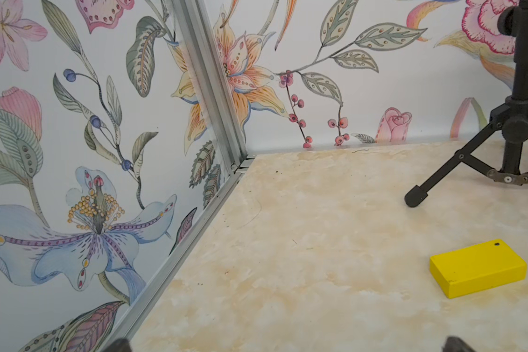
Q1. Find the depth of the yellow brick at (479, 267). Answer in cm. Format: JSON
A1. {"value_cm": 24.0}

Q2. How long is the yellow brick at (479, 267) physically? Answer in cm. Format: JSON
A2. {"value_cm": 6.6}

